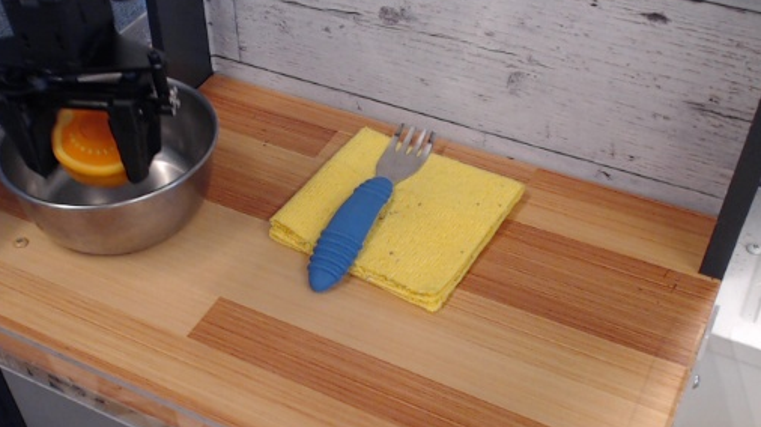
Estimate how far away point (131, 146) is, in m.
0.438
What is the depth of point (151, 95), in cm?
42.6
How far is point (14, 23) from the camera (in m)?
0.401
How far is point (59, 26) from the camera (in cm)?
39.8
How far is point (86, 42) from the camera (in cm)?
41.7
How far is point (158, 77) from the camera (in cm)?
42.0
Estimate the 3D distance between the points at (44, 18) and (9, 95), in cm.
5.3
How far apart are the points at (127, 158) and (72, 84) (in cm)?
4.3
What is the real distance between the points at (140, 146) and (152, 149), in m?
0.030
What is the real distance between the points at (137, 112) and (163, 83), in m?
0.018
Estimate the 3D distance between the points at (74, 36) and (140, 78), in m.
0.035
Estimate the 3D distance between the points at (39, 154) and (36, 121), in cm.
1.7
